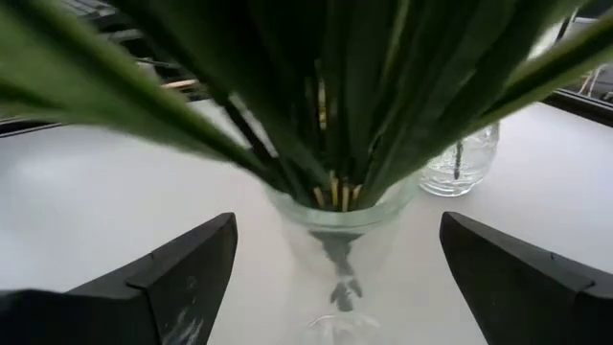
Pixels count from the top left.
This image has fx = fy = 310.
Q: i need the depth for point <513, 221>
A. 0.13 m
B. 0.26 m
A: B.
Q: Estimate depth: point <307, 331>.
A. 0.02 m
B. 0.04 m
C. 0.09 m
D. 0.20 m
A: D.
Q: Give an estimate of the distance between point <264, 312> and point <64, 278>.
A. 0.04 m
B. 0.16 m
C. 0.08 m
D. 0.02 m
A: B.
